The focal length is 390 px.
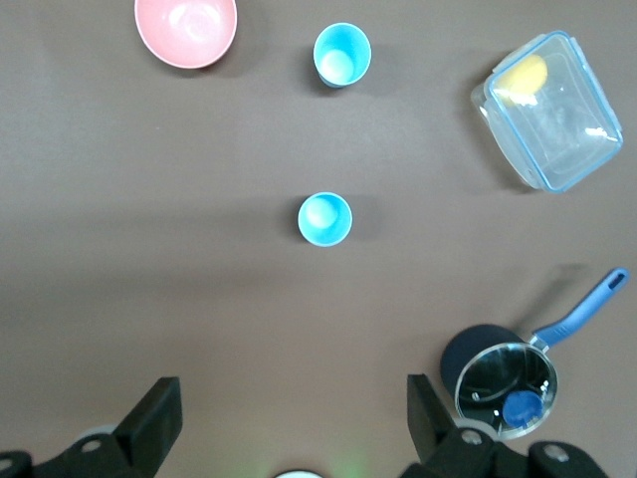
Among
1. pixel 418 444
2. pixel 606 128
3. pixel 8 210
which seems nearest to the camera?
pixel 418 444

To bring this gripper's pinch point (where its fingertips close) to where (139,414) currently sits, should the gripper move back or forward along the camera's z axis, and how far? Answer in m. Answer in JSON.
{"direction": "back", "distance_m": 0.044}

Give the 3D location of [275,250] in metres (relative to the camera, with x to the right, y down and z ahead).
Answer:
(-0.077, 0.017, 0.646)

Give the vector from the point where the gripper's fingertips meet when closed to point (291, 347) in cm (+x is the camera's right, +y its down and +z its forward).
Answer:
(-4.2, 12.9, 51.8)

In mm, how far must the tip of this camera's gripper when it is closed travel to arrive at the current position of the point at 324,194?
437

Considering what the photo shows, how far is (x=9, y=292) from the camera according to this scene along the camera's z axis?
63.5 cm

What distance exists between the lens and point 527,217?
656 mm

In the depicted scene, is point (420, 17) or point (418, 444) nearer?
point (418, 444)

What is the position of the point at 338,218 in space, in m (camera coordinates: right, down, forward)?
(0.028, -0.034, 0.604)

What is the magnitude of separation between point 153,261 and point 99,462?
0.59 meters

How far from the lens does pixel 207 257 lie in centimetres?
64.2

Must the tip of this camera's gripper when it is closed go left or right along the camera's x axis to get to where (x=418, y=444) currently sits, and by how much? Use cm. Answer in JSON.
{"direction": "right", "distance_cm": 4.5}

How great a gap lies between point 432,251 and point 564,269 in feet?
0.80

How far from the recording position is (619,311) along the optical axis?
0.69m

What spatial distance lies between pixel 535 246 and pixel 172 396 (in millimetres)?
681

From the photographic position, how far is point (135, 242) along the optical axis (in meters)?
0.63

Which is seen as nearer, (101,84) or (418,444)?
(418,444)

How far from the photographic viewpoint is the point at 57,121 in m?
0.59

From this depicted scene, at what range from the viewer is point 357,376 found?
2.298 ft

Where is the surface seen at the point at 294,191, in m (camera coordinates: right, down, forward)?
(-0.044, -0.080, 0.629)

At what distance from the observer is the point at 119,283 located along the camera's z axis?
0.64 m

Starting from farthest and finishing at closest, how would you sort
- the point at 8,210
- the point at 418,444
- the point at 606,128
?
the point at 8,210 > the point at 606,128 > the point at 418,444

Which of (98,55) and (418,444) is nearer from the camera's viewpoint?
(418,444)

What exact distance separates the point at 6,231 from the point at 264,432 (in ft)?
1.83

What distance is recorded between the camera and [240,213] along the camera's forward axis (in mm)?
631

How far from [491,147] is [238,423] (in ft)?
2.16

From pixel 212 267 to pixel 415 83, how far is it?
0.44m
